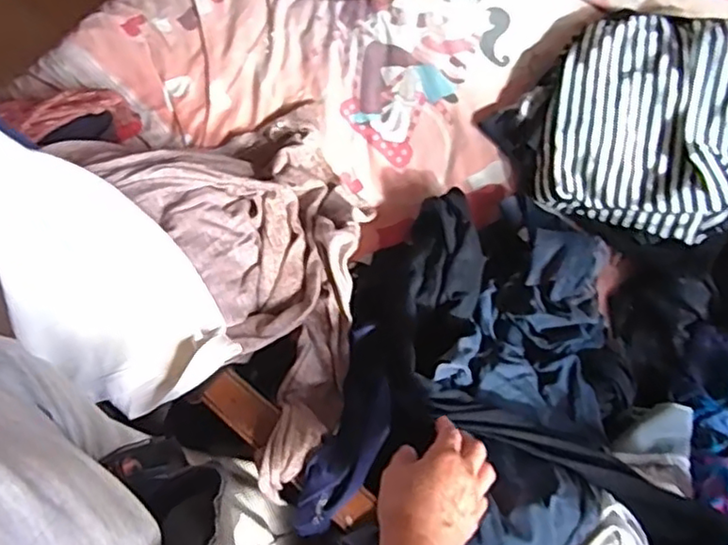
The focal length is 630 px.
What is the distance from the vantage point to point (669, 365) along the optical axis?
2.512ft

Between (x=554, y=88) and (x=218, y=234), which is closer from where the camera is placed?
(x=218, y=234)

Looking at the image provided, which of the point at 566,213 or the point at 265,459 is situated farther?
the point at 566,213

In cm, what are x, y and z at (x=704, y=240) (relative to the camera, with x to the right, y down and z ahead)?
(41.1, -3.8, 77.3)

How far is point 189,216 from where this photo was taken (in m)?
0.69

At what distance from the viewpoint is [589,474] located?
609mm

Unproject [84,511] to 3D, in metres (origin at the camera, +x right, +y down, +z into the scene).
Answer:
(-0.119, 0.102, 0.266)

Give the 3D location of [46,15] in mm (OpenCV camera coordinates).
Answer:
(-800, -648, 1578)

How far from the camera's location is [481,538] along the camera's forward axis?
0.56 meters

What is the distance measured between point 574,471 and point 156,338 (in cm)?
42.4

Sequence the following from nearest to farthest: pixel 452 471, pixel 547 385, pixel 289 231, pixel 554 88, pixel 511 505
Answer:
pixel 452 471, pixel 511 505, pixel 547 385, pixel 289 231, pixel 554 88

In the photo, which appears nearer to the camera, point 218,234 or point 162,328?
point 162,328

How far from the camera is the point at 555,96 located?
850 mm

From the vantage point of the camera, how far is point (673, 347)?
0.77 meters

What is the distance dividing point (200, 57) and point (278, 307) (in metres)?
0.44

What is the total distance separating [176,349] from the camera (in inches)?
24.39

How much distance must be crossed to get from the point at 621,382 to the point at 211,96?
0.66m

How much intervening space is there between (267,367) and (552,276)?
34.8 cm

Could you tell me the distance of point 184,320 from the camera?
62.3 cm

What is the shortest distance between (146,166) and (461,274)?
14.83 inches

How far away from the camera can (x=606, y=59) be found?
854 mm

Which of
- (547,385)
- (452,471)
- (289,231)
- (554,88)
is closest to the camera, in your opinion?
(452,471)

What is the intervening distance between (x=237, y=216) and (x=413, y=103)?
1.077ft
